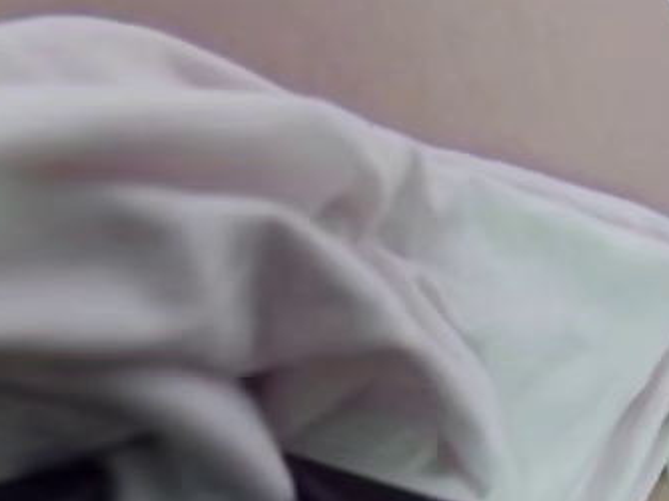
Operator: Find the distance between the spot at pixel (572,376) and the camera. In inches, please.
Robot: Close to 9.4 inches.
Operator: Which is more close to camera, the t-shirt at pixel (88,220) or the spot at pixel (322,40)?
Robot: The t-shirt at pixel (88,220) is closest.
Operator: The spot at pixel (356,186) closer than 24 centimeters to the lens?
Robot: yep
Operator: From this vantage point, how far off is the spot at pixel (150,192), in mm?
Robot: 106 millimeters, roughly.
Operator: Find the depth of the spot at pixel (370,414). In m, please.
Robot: 0.150 meters, roughly.
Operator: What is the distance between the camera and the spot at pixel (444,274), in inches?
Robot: 7.2 inches from the camera.
